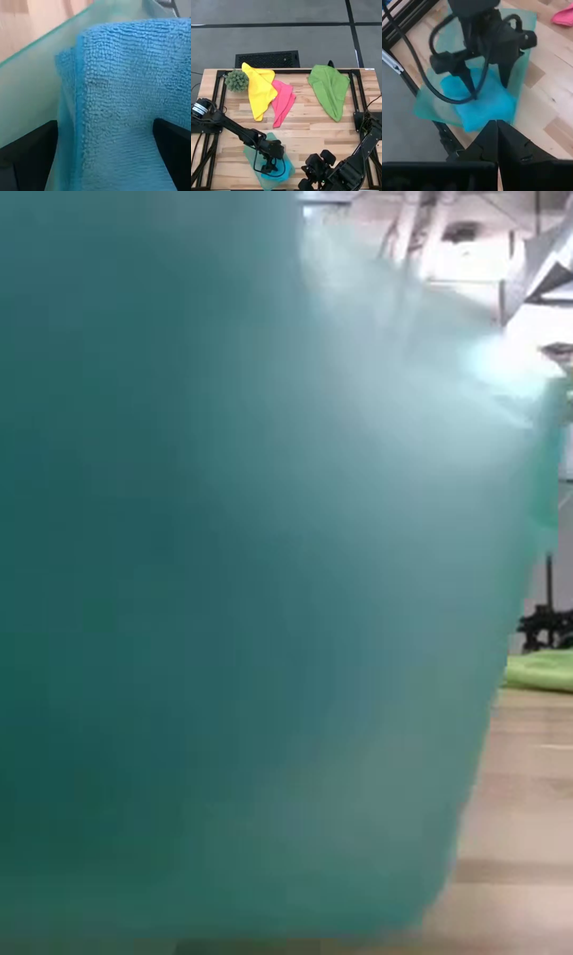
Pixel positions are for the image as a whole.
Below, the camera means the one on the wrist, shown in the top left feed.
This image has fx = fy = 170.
(1) where's the folded blue towel seen at 146,101 from the tool tip, lateral vertical and depth
a. left by 0.9 inches, up by 0.8 inches, back by 0.2 inches
b. right by 0.9 inches, up by 0.8 inches, back by 0.2 inches
Solution: b
